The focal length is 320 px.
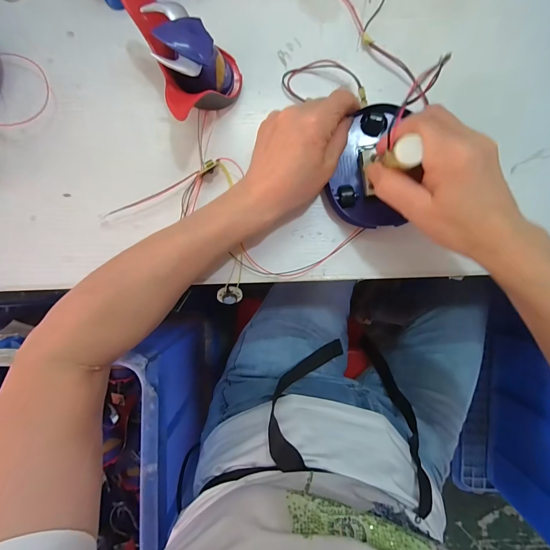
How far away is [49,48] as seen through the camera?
0.990ft

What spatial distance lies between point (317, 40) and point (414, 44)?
0.325 ft

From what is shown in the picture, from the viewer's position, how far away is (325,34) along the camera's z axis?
0.998ft

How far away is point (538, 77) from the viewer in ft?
0.989

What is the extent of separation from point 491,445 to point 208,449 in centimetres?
61.0

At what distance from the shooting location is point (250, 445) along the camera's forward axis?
0.379 metres

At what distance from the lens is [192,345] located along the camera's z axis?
0.567m

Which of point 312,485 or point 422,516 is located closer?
point 312,485

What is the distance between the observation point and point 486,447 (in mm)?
688

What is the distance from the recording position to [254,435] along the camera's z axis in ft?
1.273

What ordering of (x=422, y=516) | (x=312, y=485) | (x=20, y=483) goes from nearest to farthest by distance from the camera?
1. (x=20, y=483)
2. (x=312, y=485)
3. (x=422, y=516)

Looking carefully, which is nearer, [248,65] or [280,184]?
[280,184]

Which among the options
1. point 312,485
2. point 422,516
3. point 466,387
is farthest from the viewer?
point 466,387

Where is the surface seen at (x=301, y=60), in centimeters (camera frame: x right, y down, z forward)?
(2.6, -21.8, 30.7)

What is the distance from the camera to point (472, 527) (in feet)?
3.461

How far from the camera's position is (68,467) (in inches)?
8.38

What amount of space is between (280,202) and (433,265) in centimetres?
15.8

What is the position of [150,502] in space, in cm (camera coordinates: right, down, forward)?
(-12.8, 23.3, 33.9)

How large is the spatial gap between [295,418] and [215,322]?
1.148 feet

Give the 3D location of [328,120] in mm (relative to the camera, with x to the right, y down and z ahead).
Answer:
(42, -120, 237)

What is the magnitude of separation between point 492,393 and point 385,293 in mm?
326

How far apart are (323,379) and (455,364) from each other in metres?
0.217
